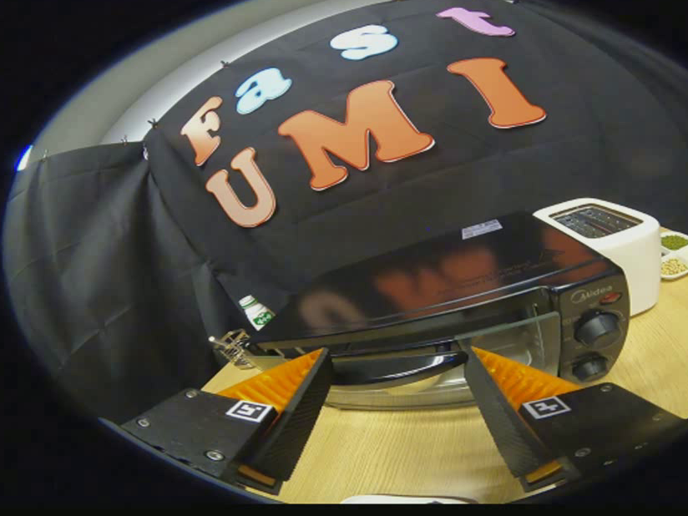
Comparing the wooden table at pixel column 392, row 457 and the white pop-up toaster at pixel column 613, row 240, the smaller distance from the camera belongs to the white pop-up toaster.
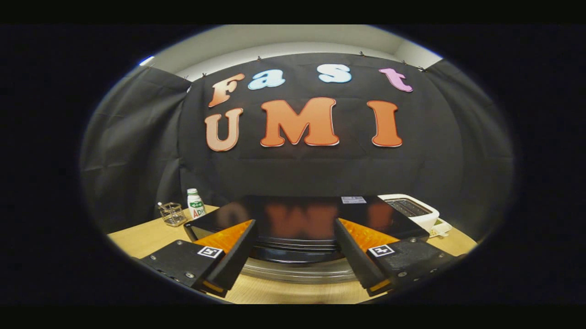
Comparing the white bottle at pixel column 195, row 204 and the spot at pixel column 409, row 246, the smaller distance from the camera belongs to the spot at pixel column 409, row 246.
